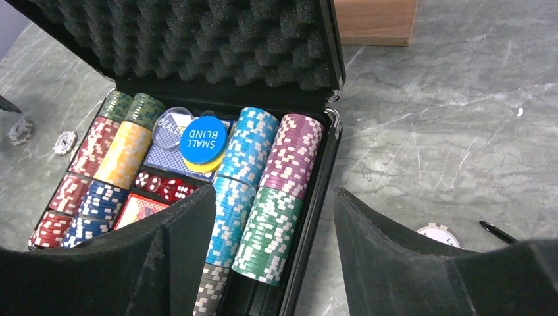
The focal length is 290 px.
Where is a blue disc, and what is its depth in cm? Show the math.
Position in the image: (204, 135)
Opposite edges: (185, 158), (221, 122)
Size in the image = sqrt((221 - 185)^2 + (158 - 122)^2) = 51 px
Actual size: about 4.8 cm
Distance from the camera = focal length * actual size / size in the image = 290 * 4.8 / 51 = 27.3 cm
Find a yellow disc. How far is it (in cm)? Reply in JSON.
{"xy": [198, 168], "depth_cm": 27.3}
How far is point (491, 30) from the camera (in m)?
0.268
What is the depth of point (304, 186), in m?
0.232
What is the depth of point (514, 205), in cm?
21.1
